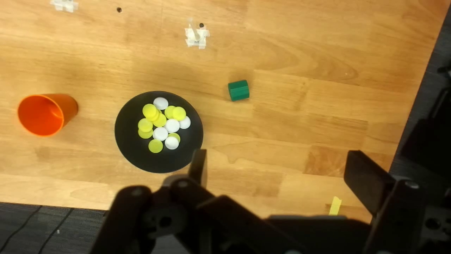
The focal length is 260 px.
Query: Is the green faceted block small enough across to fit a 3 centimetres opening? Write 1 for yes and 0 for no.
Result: 0
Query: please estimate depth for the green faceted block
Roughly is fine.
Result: It's about 52 centimetres away.
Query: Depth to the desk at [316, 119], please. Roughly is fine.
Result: 60 centimetres from the camera.
